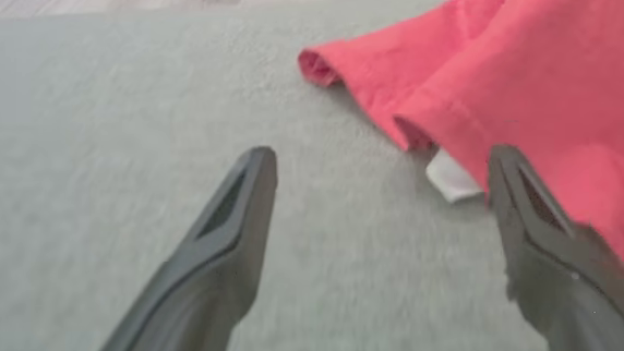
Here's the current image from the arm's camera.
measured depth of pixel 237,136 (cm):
23
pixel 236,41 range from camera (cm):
30
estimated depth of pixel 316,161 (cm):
21
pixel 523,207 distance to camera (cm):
9
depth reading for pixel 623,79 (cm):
18
